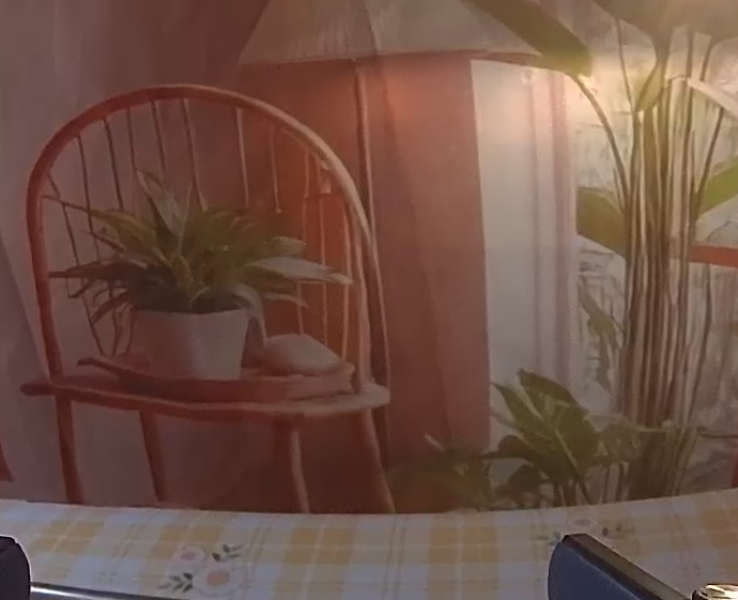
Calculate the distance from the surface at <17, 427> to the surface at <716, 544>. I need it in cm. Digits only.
85.4
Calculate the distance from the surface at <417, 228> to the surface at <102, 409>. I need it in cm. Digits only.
46.0
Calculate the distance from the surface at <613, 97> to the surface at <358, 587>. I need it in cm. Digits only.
48.7
